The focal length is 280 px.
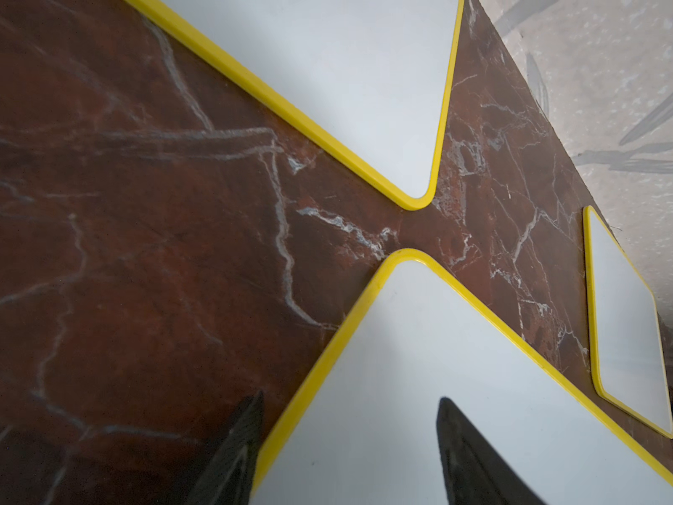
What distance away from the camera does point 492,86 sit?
0.251 metres

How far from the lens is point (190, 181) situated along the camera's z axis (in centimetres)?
10.0

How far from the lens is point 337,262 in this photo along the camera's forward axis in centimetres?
12.8

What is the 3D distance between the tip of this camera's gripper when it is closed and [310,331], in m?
0.032

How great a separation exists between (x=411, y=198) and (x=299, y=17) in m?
0.099

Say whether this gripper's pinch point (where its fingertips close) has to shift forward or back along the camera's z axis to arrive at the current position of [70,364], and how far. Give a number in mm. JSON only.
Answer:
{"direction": "back", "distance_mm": 18}

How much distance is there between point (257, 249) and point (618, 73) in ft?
1.409

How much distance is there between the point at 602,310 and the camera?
30.8 cm

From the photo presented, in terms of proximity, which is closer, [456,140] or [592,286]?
[456,140]

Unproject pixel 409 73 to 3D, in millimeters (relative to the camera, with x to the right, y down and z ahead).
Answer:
(46, -106, 177)

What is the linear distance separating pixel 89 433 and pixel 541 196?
348mm

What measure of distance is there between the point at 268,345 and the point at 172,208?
5.5 cm

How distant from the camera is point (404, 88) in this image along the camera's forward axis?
0.563 feet

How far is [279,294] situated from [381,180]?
0.076m

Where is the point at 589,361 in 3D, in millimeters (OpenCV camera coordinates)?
(258, 104, 278)

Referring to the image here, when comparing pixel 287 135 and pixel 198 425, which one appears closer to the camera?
pixel 198 425

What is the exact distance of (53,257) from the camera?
0.079 meters

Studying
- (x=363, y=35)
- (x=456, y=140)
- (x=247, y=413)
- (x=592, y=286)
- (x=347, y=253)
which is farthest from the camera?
(x=592, y=286)

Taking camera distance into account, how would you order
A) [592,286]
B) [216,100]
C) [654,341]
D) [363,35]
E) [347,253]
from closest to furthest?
[216,100] → [347,253] → [363,35] → [592,286] → [654,341]

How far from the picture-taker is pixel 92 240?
0.084 metres

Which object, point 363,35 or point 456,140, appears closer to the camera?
point 363,35

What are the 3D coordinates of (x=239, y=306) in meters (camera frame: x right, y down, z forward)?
(-0.034, 0.018, 0.102)

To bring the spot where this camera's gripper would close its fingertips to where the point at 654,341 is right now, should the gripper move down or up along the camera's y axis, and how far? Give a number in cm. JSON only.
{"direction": "down", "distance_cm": 7.9}

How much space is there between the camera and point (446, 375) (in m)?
0.148

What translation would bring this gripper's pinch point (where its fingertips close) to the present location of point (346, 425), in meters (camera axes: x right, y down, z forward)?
(0.000, 0.014, 0.017)

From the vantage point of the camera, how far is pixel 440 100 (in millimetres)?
191

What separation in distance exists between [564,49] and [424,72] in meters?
0.244
